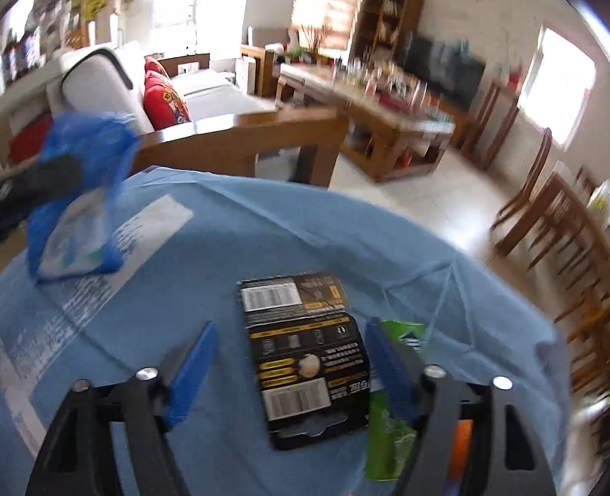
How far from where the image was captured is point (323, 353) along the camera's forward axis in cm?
11.1

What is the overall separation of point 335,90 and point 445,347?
5.915 feet

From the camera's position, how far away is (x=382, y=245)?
16.2cm

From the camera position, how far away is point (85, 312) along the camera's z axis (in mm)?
96

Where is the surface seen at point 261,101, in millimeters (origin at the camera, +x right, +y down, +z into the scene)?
(-429, -1531, 2278)

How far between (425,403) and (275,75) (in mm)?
2872

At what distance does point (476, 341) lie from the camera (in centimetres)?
13.0

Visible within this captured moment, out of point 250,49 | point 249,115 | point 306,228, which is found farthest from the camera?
point 250,49

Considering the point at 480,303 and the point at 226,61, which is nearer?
the point at 480,303

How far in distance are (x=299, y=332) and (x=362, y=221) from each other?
9.4 centimetres

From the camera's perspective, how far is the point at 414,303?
0.139m

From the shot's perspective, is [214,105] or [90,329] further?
[214,105]

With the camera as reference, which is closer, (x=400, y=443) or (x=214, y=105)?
(x=400, y=443)

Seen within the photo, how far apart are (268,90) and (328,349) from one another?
285.2 centimetres

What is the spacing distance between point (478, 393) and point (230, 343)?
4.28 inches

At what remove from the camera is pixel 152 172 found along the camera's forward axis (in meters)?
0.176

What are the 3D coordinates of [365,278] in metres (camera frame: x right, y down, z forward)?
(0.036, 0.018, 0.144)

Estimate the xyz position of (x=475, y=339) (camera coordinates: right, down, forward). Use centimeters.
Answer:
(11.4, 5.8, 13.0)

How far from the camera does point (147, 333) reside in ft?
0.333

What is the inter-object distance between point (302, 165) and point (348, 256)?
82.4cm

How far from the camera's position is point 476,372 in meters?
0.116

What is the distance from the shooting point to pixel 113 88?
40.0cm

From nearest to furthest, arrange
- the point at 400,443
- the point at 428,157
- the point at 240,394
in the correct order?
the point at 400,443 → the point at 240,394 → the point at 428,157
